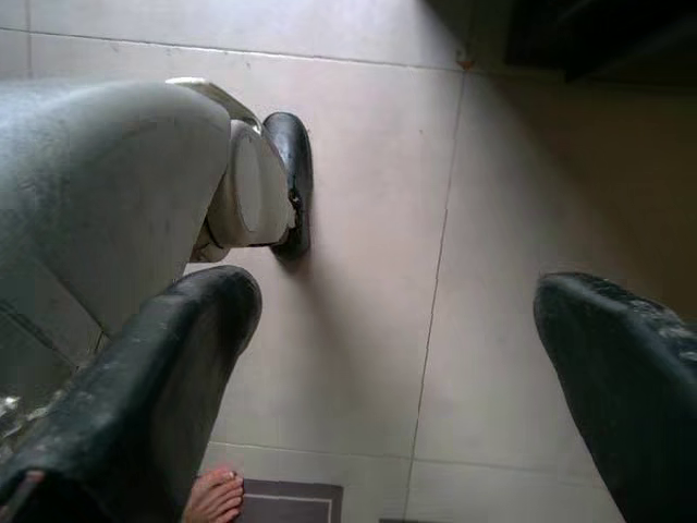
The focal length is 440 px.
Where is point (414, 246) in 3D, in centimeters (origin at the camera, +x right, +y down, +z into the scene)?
(9.8, -1.6, 65.3)

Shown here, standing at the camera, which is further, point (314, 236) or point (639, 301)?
point (314, 236)

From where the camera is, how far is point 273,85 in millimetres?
615

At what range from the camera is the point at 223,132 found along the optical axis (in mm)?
214

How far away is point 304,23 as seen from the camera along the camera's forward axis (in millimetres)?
594

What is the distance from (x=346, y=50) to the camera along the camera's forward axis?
0.599 m

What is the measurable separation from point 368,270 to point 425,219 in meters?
0.113

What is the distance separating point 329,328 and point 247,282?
1.905ft

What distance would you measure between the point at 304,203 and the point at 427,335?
0.914 ft

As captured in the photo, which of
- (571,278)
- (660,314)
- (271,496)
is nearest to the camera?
(660,314)

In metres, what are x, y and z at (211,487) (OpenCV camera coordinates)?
(-0.222, 0.373, 0.711)

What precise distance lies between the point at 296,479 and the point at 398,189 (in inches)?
19.63

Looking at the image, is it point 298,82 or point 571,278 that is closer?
point 571,278

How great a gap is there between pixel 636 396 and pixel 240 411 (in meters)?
0.708

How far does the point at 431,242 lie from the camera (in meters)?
0.651

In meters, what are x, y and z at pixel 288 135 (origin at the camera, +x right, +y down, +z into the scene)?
(-0.081, -0.164, 0.592)

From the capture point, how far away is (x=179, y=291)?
3.11 inches

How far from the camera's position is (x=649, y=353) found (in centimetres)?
6.4

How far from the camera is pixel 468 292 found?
67.1 cm

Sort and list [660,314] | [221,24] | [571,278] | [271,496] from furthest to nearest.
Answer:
[271,496]
[221,24]
[571,278]
[660,314]

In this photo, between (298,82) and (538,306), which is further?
(298,82)

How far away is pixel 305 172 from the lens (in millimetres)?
603

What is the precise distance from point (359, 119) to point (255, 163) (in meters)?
0.375
